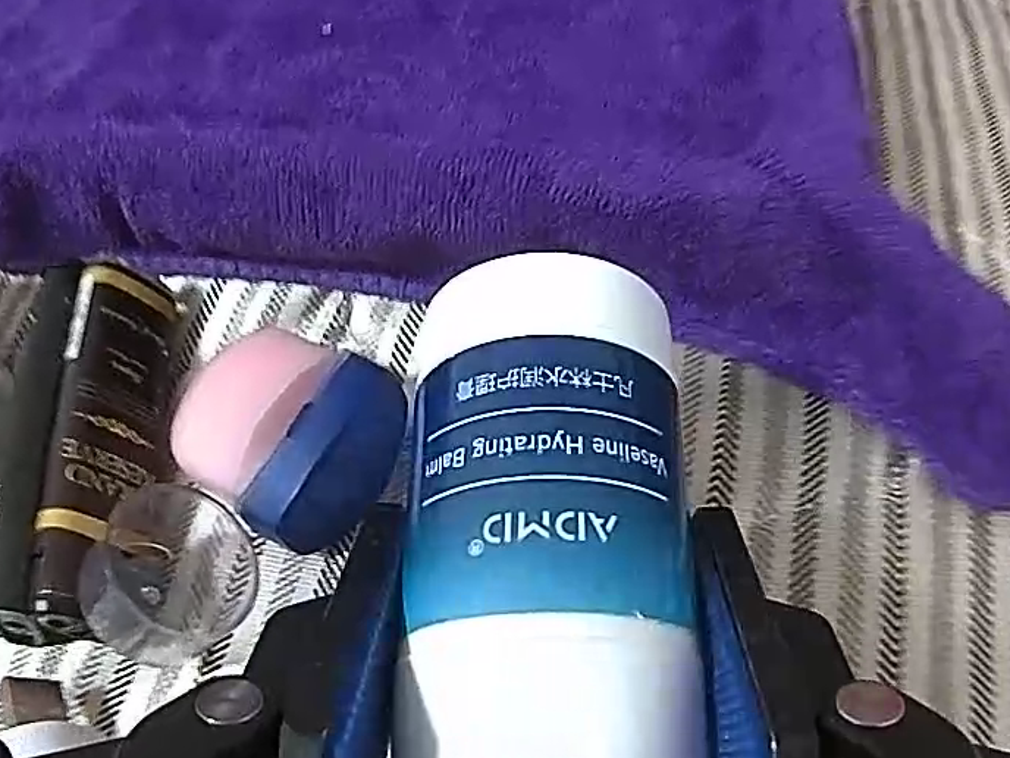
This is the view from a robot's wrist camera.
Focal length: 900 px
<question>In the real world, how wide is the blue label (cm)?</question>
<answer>3.0 centimetres</answer>
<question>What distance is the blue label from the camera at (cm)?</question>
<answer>9.7 centimetres</answer>
